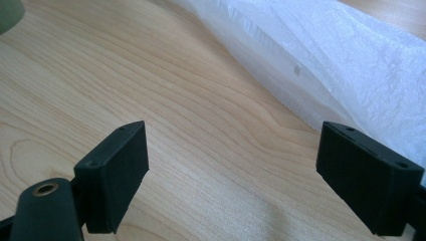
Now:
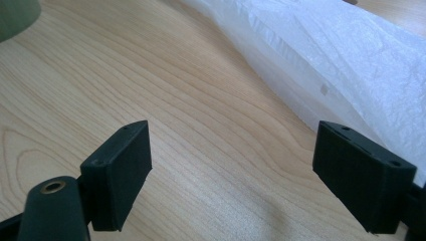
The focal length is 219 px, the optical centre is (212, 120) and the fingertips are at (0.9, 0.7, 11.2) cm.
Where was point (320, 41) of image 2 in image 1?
[295, 30]
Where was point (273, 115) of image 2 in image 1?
[254, 99]
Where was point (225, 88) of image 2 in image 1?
[208, 77]
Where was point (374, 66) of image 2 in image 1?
[346, 52]
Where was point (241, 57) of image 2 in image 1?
[221, 46]
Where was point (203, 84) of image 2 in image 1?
[188, 74]
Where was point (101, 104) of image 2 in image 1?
[90, 96]
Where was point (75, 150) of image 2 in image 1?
[67, 138]
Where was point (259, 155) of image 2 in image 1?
[241, 134]
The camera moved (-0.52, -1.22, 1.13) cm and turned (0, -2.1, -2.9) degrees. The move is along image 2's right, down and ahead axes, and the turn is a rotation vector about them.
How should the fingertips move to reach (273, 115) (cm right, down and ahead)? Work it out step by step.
Match in image 1: (254, 99)
Lens distortion: small
With the camera's turn undone = (254, 99) rotated by (0, 2.1, 2.9) degrees = (263, 101)
Shift in y = 101 − 115 = -14 px
Pixels from centre = 101 − 120 = -19 px
Depth = (focal length × move down − pixels from centre × move ahead) ÷ shift = (219 × (-1.22) − (-19) × 1.13) ÷ (-14) = (-267.18 − (-21.47)) ÷ (-14) = -245.71 ÷ (-14) = 17.6 cm
Right of the camera = (x − centre x) × depth ÷ focal length = (273 − 212) × 17.6 ÷ 219 = 4.9 cm
Down from the camera = (y − centre y) × depth ÷ focal length = (115 − 120) × 17.6 ÷ 219 = -0.4 cm
From the fingertips = (right, down, depth) − fingertips = (4.9, -0.4, 17.6) − (0.9, 0.7, 11.2) = (4.0, -1.1, 6.4) cm
Is that point where the fingertips would close? no
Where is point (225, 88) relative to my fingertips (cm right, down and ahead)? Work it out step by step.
Match in image 1: (208, 77)
Lens distortion: small
With the camera's turn undone = (208, 77) rotated by (0, 2.1, 2.9) degrees = (218, 77)
Shift in y = 77 − 88 = -11 px
Pixels from centre = 77 − 120 = -43 px
Depth = (focal length × move down − pixels from centre × move ahead) ÷ shift = (219 × (-1.22) − (-43) × 1.13) ÷ (-11) = (-267.18 − (-48.59)) ÷ (-11) = -218.59 ÷ (-11) = 19.9 cm
Right of the camera = (x − centre x) × depth ÷ focal length = (225 − 212) × 19.9 ÷ 219 = 1.2 cm
Down from the camera = (y − centre y) × depth ÷ focal length = (88 − 120) × 19.9 ÷ 219 = -2.9 cm
From the fingertips = (right, down, depth) − fingertips = (1.2, -2.9, 19.9) − (0.9, 0.7, 11.2) = (0.3, -3.6, 8.7) cm
Is that point where the fingertips would close? no
